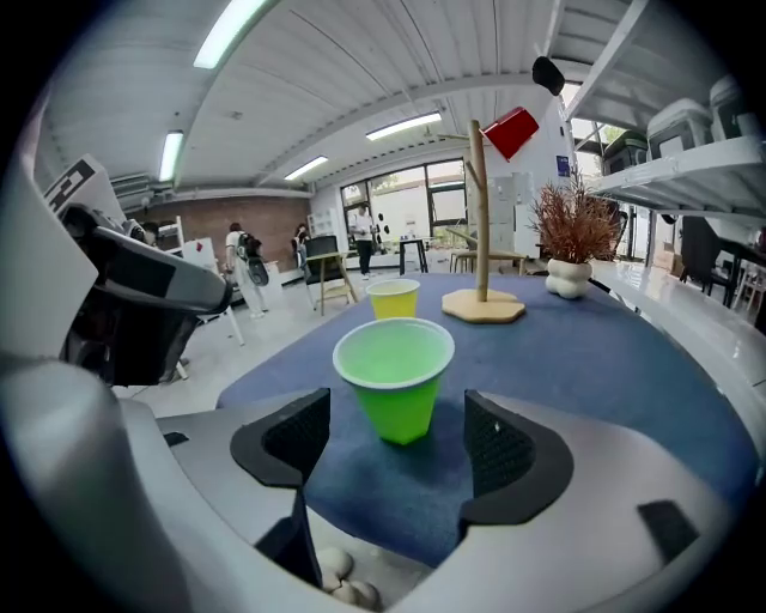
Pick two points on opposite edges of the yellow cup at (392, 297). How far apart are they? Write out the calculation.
Real size ≈ 5.9 cm
Opposite edges: (370, 299), (417, 296)
Size in the image = √((417 - 370)² + (299 - 296)²) = 47 px
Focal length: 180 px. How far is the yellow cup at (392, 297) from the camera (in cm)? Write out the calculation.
Depth = focal length × real size / size in the image = 180 × 5.9 / 47 = 22.6 cm
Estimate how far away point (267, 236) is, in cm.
391.0
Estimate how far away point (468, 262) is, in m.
3.423
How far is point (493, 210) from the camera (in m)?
2.905
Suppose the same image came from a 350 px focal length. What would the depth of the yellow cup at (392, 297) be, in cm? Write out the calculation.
Depth = focal length × real size / size in the image = 350 × 5.9 / 47 = 43.9 cm
